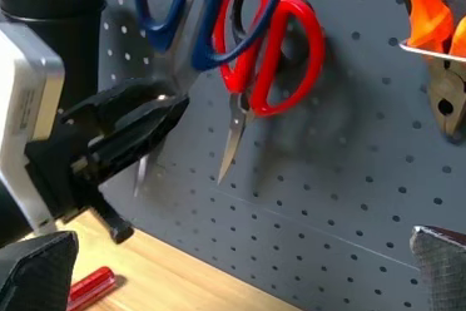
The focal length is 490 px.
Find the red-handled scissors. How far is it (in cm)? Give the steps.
Position in the image: (248, 87)
Edges: (234, 66), (284, 110)
Size in the image = √((284 − 234)² + (110 − 66)²) = 67 px
Actual size ≈ 4.7 cm
Depth = focal length × actual size ÷ size in the image = 490 × 4.7 ÷ 67 = 34.4 cm
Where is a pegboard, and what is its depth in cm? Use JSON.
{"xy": [323, 196], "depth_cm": 40.8}
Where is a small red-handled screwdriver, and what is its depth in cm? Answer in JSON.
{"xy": [93, 287], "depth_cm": 49.7}
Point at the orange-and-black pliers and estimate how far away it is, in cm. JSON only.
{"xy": [454, 48], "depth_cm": 25.8}
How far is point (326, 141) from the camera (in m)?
0.38
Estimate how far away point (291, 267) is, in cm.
48.0
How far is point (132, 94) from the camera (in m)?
0.29
